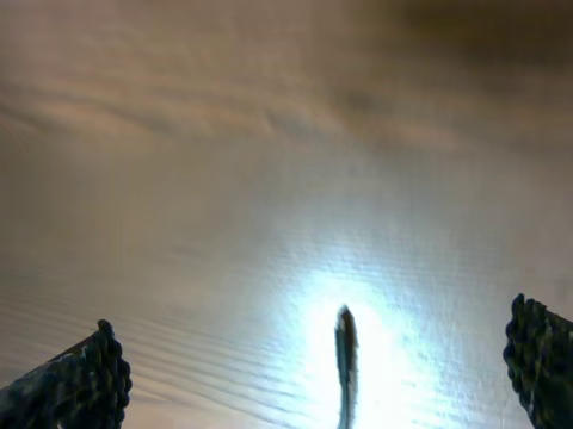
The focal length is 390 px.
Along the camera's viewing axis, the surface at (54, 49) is 26 centimeters out.
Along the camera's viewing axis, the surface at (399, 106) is 19 centimeters out.
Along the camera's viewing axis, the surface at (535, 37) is 17 centimeters out.
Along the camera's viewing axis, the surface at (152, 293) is 26 centimeters out.
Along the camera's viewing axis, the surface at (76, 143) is 27 centimeters out.
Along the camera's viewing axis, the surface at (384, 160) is 20 centimeters out.
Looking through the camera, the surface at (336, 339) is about 22 centimeters away.
